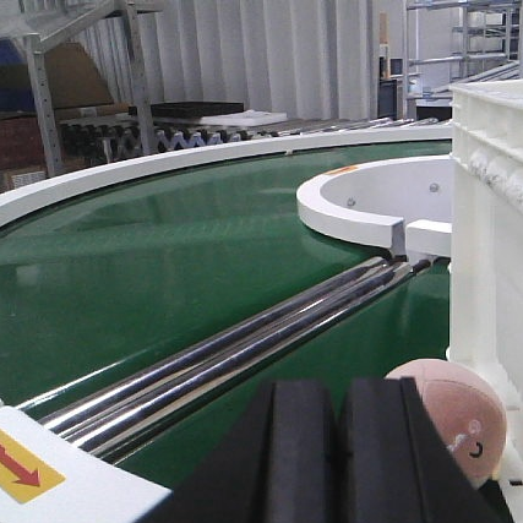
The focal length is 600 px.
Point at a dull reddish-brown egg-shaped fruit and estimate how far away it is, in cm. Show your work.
Location: (455, 410)
Edge pixels: (420, 359), (500, 459)
Size in pixels = √((500 - 420)² + (459 - 359)²) = 128 px
Physical size ≈ 6.8 cm
Depth = focal length × physical size / size in pixels = 600 × 6.8 / 128 = 31.9 cm
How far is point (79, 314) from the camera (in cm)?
67.0
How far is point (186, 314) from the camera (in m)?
0.64
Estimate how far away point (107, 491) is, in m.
0.32
